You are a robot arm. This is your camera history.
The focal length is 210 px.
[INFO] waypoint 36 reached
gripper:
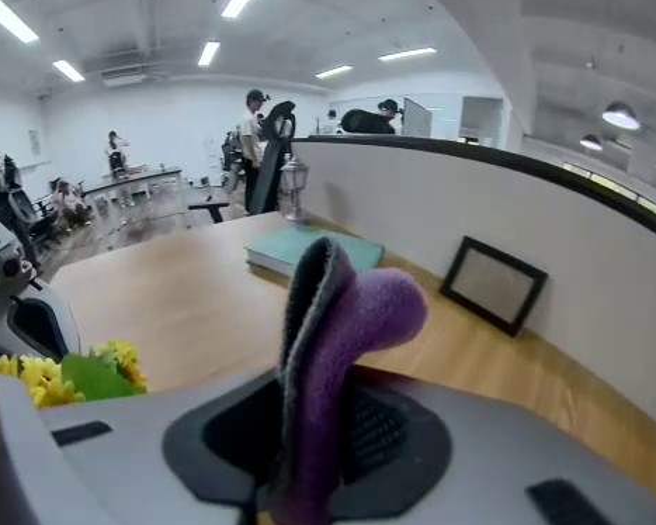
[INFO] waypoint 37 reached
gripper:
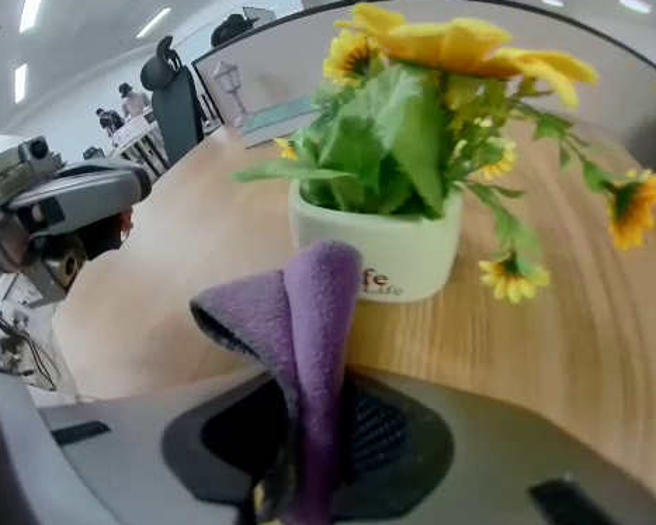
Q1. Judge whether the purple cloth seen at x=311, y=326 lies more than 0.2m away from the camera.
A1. no

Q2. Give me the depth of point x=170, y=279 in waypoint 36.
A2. Depth: 0.35m.

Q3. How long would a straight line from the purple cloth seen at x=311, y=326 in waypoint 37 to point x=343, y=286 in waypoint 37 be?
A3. About 0.02m, straight-line.

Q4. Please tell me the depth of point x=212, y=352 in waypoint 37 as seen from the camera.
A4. I'd estimate 0.15m.

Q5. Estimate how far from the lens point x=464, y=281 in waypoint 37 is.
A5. Estimated at 0.15m.

